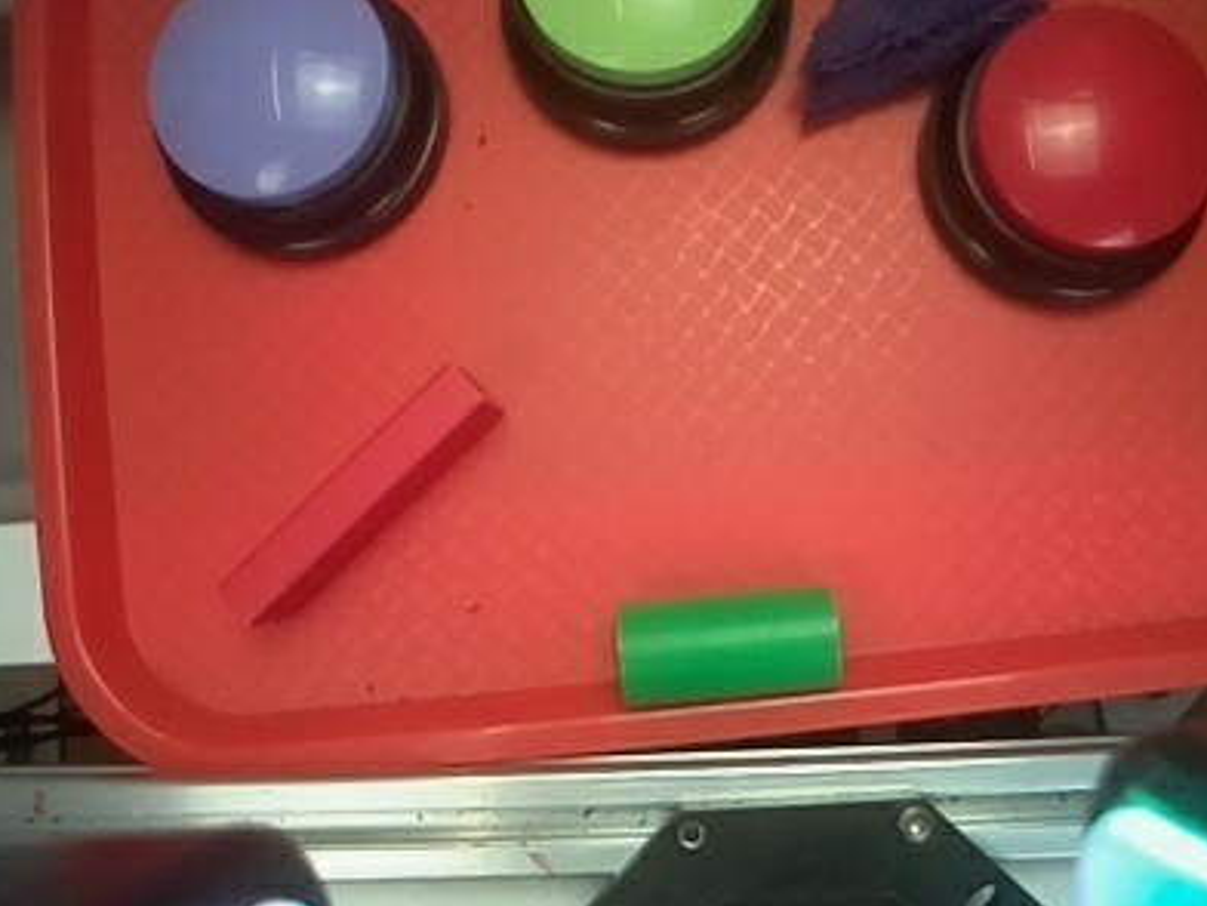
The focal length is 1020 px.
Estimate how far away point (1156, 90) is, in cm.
27.3
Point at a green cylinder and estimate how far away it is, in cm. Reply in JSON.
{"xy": [728, 648], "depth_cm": 27.4}
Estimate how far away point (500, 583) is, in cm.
29.7
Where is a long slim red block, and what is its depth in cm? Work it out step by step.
Pixel: (364, 494)
Edges: (240, 611), (478, 388)
Span in the image = sqrt((478 - 240)^2 + (611 - 388)^2) = 326 px
True span: about 9.0 cm
Distance = focal length * true span / span in the image = 1020 * 9.0 / 326 = 28.2 cm
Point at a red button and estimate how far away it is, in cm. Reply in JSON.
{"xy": [1088, 143], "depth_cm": 27.3}
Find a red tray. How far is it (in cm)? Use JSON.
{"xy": [715, 365], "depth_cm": 30.4}
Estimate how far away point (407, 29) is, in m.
0.290
